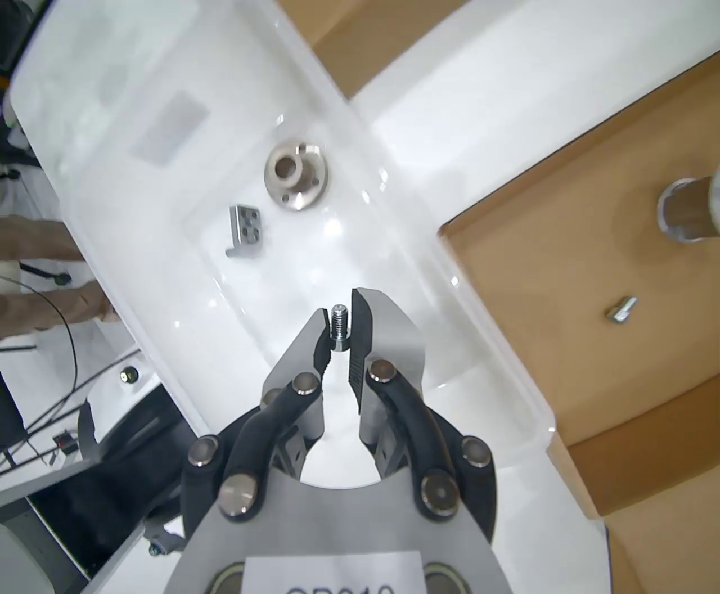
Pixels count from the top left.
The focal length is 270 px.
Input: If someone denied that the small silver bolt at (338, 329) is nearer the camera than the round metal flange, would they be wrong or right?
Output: Wrong
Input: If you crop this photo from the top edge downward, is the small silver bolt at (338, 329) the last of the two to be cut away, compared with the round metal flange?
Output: Yes
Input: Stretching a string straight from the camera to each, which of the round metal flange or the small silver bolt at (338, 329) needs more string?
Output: The round metal flange
